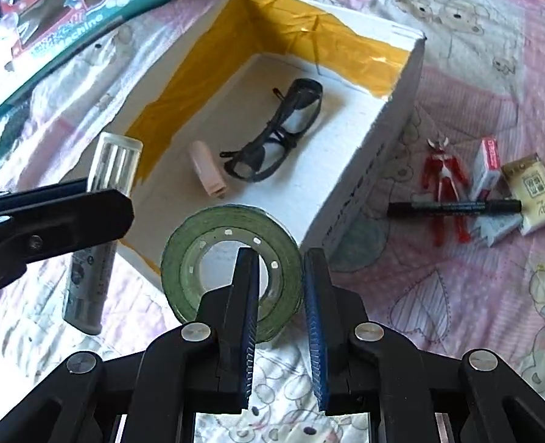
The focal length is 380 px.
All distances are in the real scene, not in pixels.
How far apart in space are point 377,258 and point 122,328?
0.27 meters

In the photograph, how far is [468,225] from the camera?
340 mm

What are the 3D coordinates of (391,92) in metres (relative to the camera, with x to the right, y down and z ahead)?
(0.092, -0.098, 0.267)

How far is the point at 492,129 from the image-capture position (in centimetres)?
37.0

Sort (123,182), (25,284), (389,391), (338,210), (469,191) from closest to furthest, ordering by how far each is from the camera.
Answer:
(389,391)
(123,182)
(338,210)
(469,191)
(25,284)

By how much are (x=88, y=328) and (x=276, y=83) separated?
383 mm

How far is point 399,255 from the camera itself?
0.35 metres

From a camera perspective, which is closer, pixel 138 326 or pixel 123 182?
pixel 123 182

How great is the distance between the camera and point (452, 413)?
6.8cm

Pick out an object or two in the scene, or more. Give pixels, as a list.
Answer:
- green tape roll [230,270]

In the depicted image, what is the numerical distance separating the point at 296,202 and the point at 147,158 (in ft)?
0.56

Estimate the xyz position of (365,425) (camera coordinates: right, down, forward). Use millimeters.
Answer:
(80, 185, 295)

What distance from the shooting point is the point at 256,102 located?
17.24 inches

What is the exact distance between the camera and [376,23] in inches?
12.26

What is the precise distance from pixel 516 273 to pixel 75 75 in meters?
0.65

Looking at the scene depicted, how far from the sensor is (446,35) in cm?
42.3

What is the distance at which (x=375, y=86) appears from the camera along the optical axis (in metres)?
0.40

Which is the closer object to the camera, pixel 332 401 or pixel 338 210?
pixel 332 401
